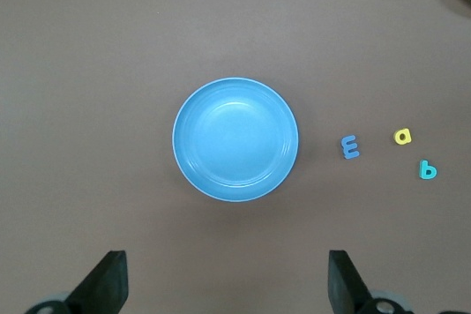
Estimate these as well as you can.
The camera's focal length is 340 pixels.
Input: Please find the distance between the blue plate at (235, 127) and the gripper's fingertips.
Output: About 39.3 centimetres from the blue plate at (235, 127).
